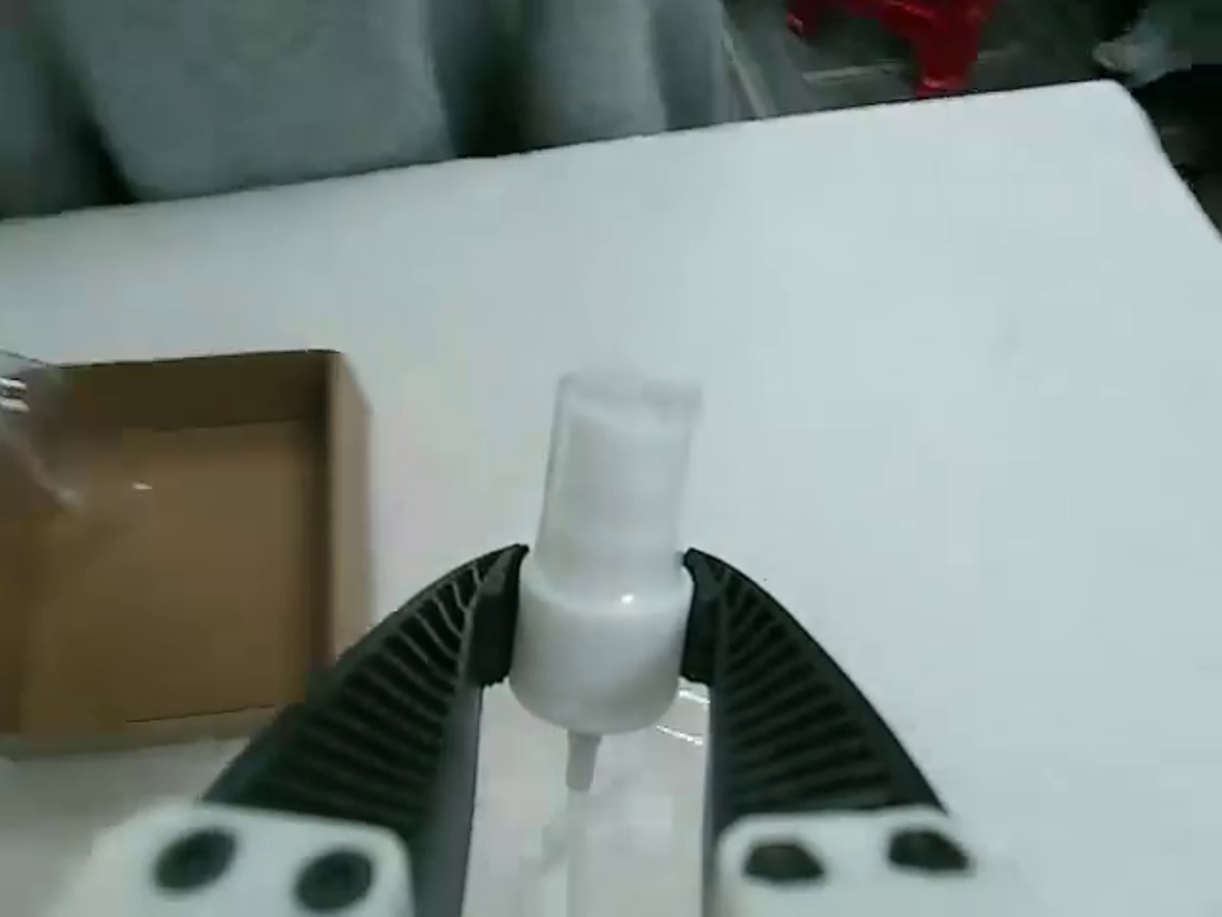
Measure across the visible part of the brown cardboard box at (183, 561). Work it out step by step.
Real size ≈ 16.6 cm
Endpoints: (181, 359), (186, 736)
Apparent size = √((186 − 181)² + (736 − 359)²) = 377 px
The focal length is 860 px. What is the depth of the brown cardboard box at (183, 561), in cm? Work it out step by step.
Distance from the camera = focal length × real size ÷ apparent size = 860 × 16.6 ÷ 377 = 37.9 cm
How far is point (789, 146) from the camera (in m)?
0.537
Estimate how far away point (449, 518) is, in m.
0.406
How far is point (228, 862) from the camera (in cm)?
7.2
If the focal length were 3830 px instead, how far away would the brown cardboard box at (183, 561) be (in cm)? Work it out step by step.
Distance from the camera = focal length × real size ÷ apparent size = 3830 × 16.6 ÷ 377 = 168.6 cm
